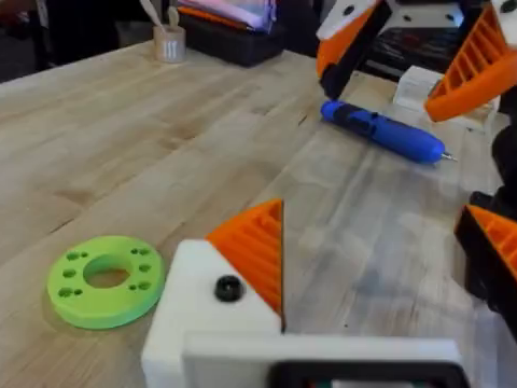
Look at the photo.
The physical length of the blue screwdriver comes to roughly 22.8 centimetres.
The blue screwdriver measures 3.8 centimetres across.
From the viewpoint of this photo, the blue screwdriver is 57.3 centimetres away.
